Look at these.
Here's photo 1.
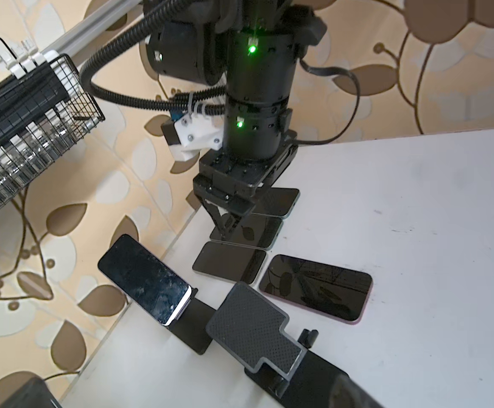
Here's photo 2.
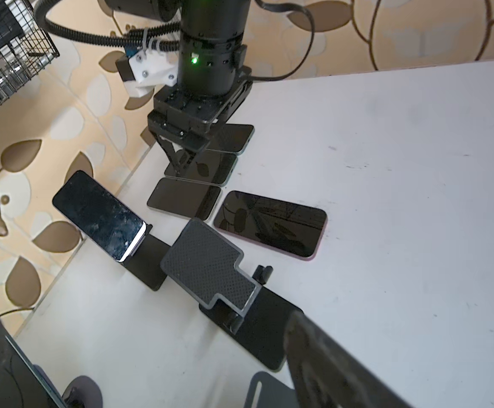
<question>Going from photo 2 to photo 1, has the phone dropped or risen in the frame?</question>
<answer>dropped</answer>
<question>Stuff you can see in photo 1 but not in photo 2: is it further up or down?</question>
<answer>up</answer>
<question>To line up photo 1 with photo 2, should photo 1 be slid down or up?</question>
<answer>up</answer>
